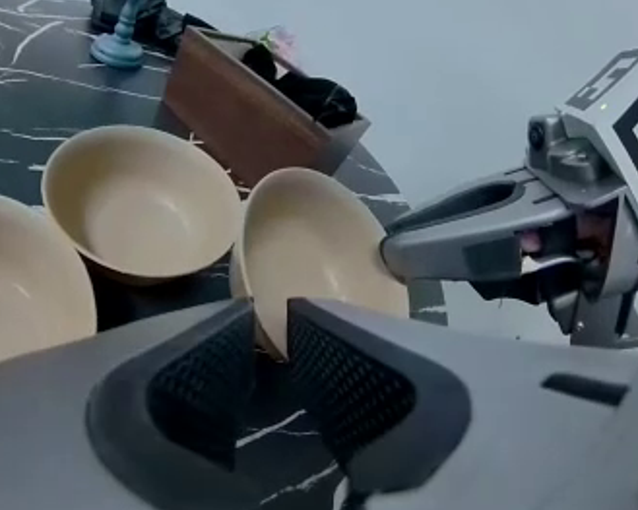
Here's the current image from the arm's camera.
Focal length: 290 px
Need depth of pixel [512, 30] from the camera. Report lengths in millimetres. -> 391
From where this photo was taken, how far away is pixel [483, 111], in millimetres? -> 490
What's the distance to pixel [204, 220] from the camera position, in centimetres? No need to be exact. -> 19
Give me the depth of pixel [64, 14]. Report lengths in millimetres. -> 244
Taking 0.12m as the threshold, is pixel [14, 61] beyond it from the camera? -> Yes.
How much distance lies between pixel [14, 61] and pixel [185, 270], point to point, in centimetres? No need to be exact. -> 32
